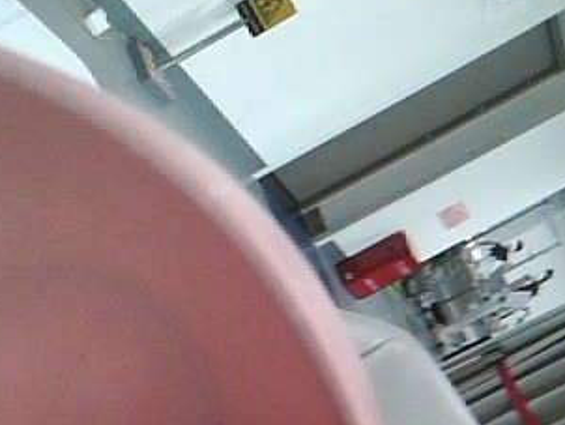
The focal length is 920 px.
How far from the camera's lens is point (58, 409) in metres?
0.160

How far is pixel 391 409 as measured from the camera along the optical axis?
3.356ft

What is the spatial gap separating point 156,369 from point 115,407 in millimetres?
12

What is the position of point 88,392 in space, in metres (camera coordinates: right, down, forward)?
(-0.032, 0.030, 0.156)

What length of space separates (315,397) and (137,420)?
0.037 meters

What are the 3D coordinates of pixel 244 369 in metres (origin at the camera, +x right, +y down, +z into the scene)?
(-0.006, 0.023, 0.137)

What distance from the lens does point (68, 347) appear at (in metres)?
0.156

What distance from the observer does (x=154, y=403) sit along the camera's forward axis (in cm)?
15.1

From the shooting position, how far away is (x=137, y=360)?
150 millimetres

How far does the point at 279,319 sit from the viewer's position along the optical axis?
127 mm

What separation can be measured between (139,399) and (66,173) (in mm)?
42

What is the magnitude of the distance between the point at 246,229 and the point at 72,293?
0.183ft

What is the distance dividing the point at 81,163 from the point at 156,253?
17 mm

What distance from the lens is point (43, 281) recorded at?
15.1 cm

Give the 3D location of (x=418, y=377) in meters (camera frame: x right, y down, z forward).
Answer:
(0.156, 0.189, 1.043)

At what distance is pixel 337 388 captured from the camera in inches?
3.77

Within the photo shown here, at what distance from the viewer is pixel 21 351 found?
0.160 meters
